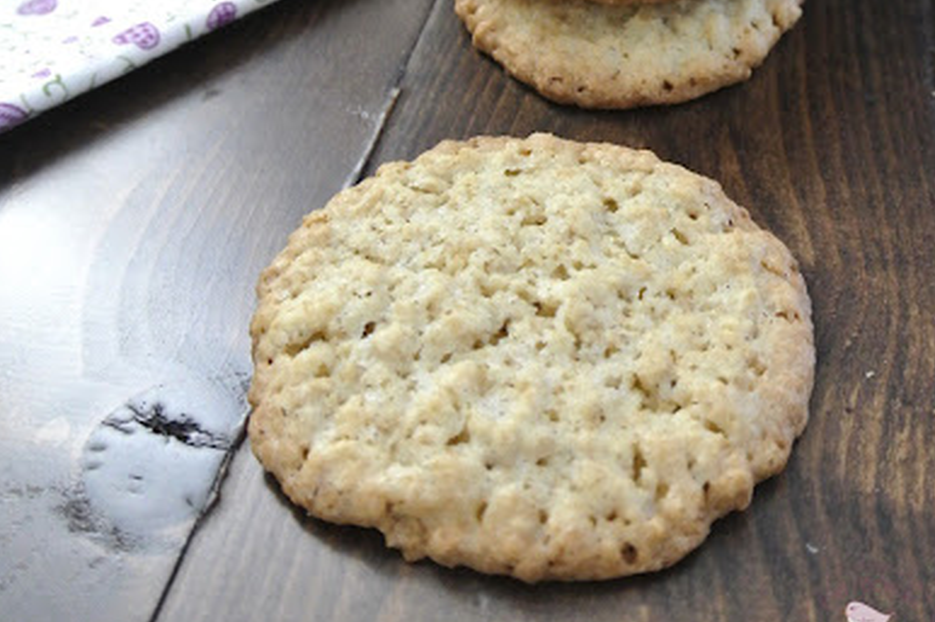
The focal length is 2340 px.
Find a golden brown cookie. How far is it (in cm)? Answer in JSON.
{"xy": [531, 359], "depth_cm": 32.8}
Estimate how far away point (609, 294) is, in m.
0.338
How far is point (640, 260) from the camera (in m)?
0.345
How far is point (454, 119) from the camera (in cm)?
39.6
